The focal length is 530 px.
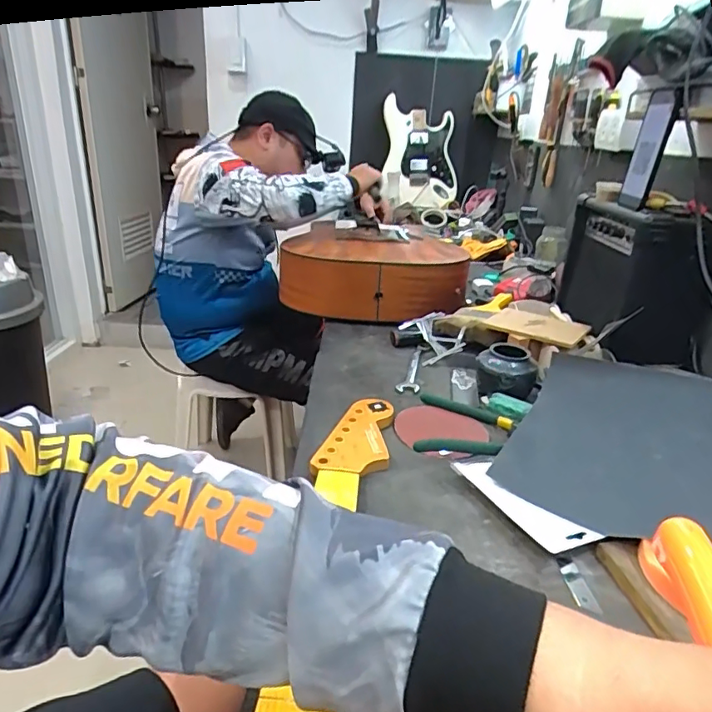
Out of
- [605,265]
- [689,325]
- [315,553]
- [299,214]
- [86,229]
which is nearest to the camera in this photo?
[315,553]

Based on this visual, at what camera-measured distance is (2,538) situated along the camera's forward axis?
0.221 m

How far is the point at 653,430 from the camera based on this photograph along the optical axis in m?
0.558

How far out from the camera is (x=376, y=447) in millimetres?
633

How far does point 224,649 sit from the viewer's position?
23.0 cm

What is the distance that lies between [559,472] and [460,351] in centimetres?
35.5

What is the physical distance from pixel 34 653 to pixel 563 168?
1.479 metres

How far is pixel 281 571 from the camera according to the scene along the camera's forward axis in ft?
0.737

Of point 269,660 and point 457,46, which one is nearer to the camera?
point 269,660

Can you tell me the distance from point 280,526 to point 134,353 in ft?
8.462

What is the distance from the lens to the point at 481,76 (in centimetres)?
199.1

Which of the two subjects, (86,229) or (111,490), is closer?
(111,490)

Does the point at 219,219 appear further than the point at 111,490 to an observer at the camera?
Yes

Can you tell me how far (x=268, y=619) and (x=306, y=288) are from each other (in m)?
0.871

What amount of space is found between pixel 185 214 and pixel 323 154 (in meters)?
0.407

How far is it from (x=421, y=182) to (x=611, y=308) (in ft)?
4.979

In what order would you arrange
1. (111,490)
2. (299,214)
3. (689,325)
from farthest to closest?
1. (299,214)
2. (689,325)
3. (111,490)

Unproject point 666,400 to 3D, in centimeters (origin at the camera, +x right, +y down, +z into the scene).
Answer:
(33.8, 4.8, 57.5)

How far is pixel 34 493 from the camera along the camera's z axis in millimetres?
235

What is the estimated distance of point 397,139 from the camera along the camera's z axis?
203.6cm

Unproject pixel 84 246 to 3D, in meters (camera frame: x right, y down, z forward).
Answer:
(-1.253, -0.505, 2.443)

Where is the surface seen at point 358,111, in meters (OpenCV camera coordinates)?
(0.008, -0.935, 2.028)

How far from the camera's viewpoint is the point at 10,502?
22.5 centimetres
